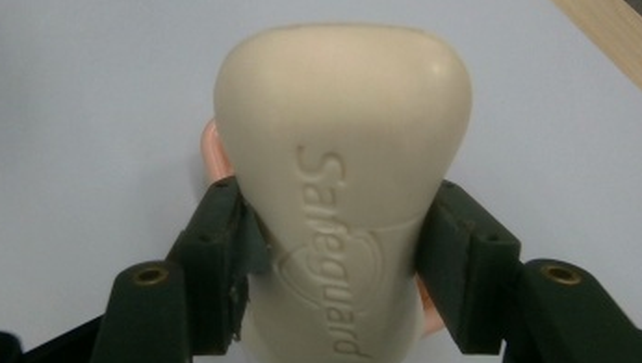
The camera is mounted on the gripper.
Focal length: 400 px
**Question:** Is the spot at pixel column 639, row 147 further back in the scene than the spot at pixel column 321, row 345? Write 1 for yes and 0 for no.
**Answer:** 1

**Question:** I want to know how far the spot at pixel column 19, row 241 is from the camera. Report lengths in cm. A rough figure will do.
**Answer:** Approximately 18 cm.

**Question:** Report the point-to-point distance between the spot at pixel column 19, row 241 and the spot at pixel column 45, row 167. Report lengths in cm. A rough figure will do.
**Answer:** The distance is about 4 cm.

**Question:** Say which is more distant from the camera: the spot at pixel column 45, row 167 or the spot at pixel column 390, row 315.
**Answer:** The spot at pixel column 45, row 167 is farther.

**Question:** How far off is the spot at pixel column 390, row 315 from the spot at pixel column 321, row 345 in cm? A rough figure will do.
**Answer:** Straight line: 2 cm.

**Question:** In this image, is the spot at pixel column 299, row 60 over 5 cm away from the camera? Write 1 for yes and 0 for no.
**Answer:** 1

